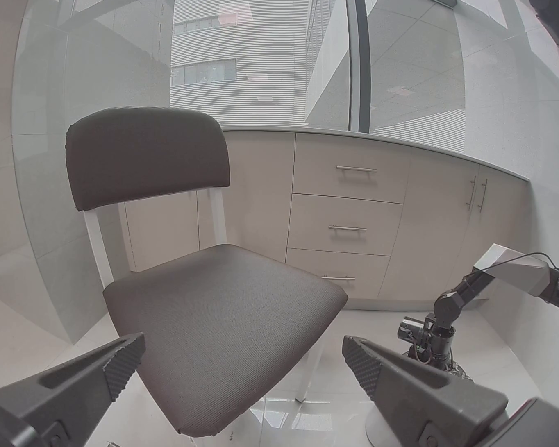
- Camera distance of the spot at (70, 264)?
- Approximately 541 millimetres
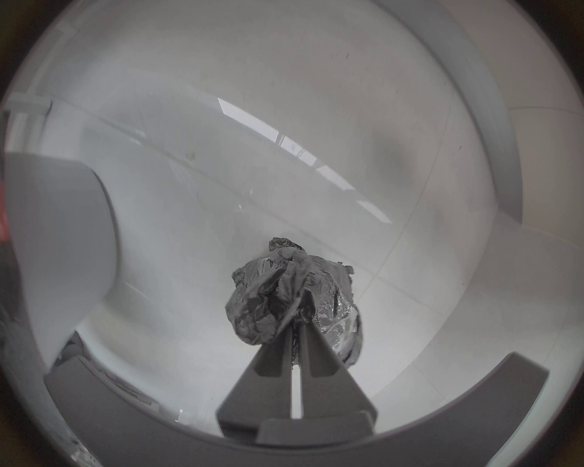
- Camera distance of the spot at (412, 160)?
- Approximately 175 millimetres
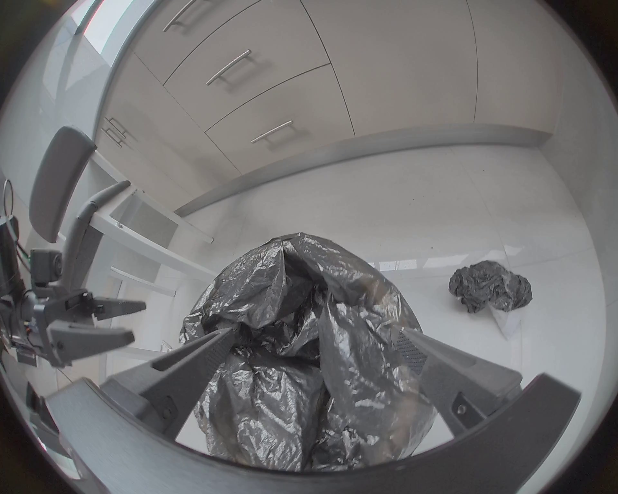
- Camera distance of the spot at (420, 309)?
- Approximately 286 millimetres
